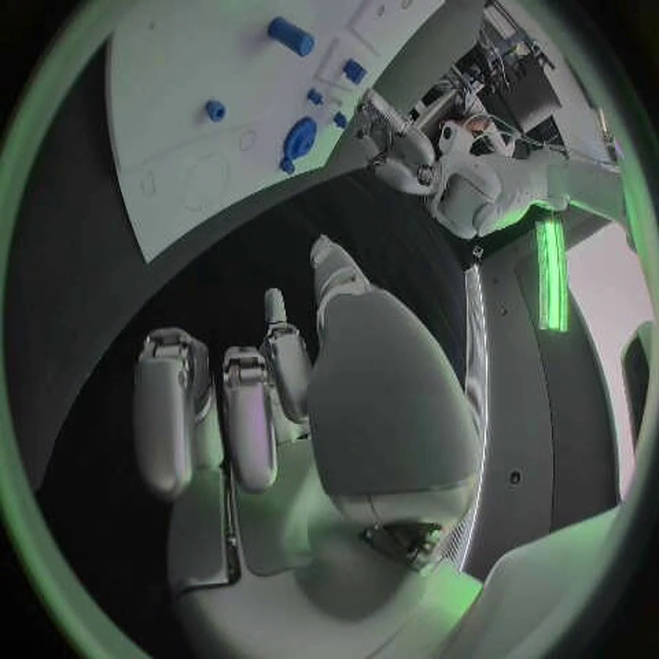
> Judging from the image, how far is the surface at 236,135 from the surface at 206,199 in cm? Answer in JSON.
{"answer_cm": 7.4}
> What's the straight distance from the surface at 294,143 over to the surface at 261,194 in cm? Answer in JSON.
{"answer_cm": 11.0}
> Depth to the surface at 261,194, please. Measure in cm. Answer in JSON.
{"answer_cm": 29.4}
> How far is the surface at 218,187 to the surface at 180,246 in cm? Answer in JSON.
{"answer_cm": 9.0}
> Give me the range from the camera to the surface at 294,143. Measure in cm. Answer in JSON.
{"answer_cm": 21.4}
